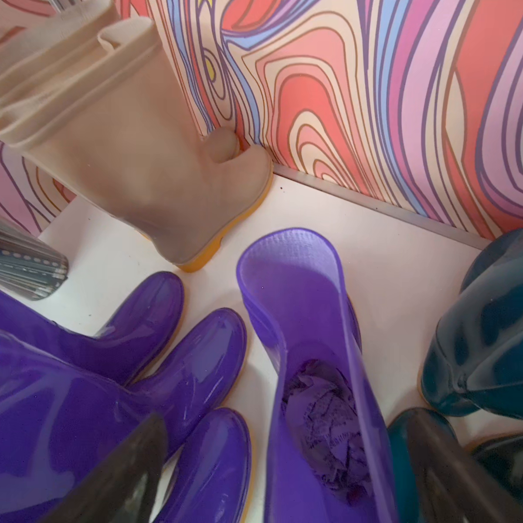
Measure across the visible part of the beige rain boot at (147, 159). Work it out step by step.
Physical span ≈ 25.9 cm
Endpoints: (72, 76), (220, 241)
Apparent span = √((220 - 72)² + (241 - 76)²) = 222 px
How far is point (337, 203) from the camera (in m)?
0.483
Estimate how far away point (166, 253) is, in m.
0.415
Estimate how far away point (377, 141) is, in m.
0.419
